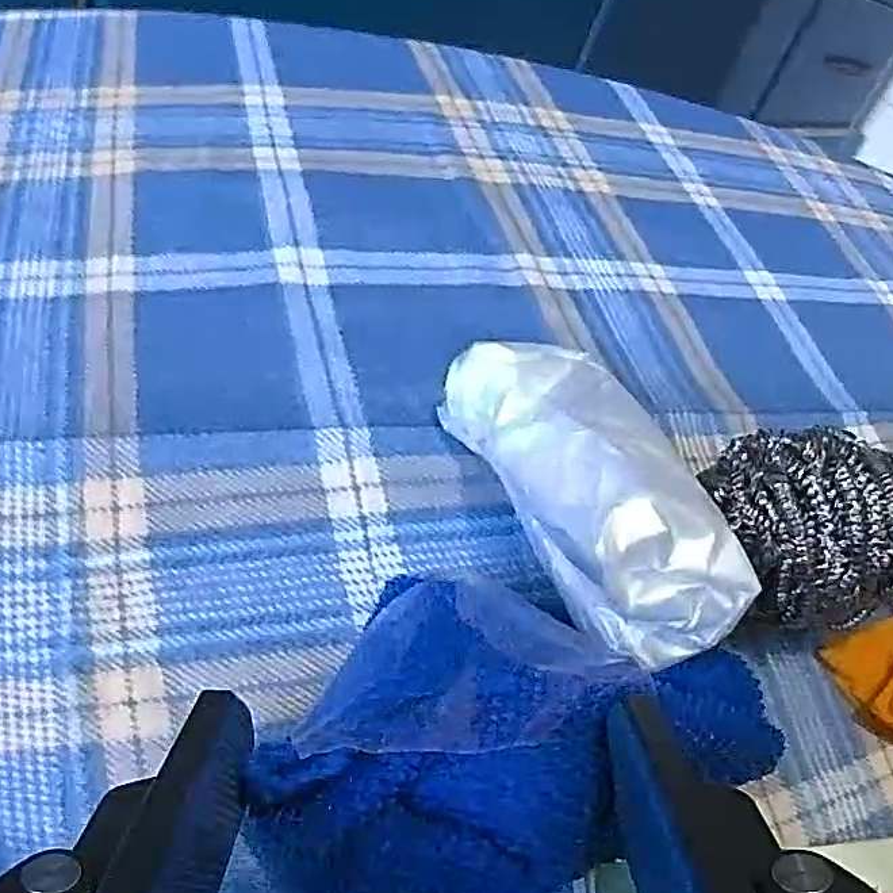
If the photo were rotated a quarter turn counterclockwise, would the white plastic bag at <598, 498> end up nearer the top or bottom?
Top
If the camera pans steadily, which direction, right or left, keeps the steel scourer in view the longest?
Right
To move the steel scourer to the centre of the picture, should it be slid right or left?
Left
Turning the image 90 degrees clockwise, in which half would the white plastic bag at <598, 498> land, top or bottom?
Bottom
